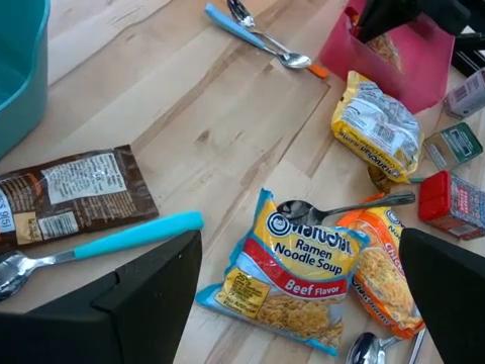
What tool-frame translation puts the tip on the beef ramen packet at (x=282, y=291) in cm?
Answer:
Left 0.2 centimeters, then down 12.6 centimeters, then forward 13.5 centimeters.
How far forward of the tool tip is the brown packet at (x=80, y=193), along the tool axis in cm?
Answer:
About 15.8 centimeters.
How far sideways must you move the gripper to be aligned with the brown packet at (x=80, y=193) in cm?
Answer:
Left 17.3 centimeters.
